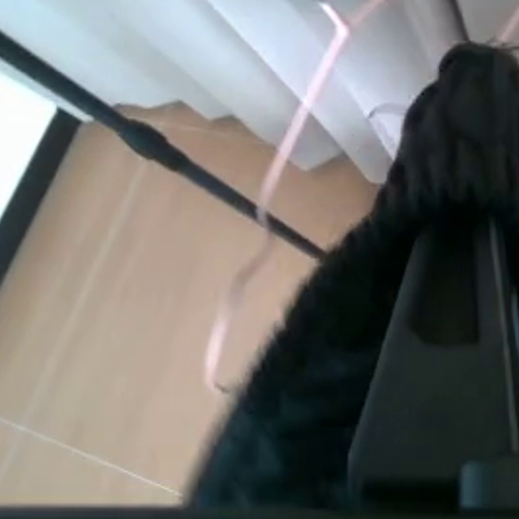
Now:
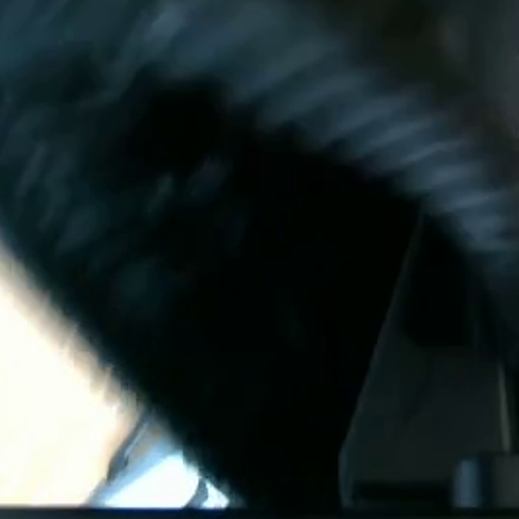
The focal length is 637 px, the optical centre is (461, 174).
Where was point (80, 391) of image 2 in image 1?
out of view
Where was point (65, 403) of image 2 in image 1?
out of view
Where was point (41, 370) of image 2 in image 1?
out of view
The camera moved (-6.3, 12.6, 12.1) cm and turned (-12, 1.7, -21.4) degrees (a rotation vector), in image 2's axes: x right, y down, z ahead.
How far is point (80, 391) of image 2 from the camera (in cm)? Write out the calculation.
In image 1: out of view, so can't triangulate
Depth ≈ 116.4 cm
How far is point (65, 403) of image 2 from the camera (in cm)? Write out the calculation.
In image 1: out of view, so can't triangulate
Depth ≈ 116.2 cm
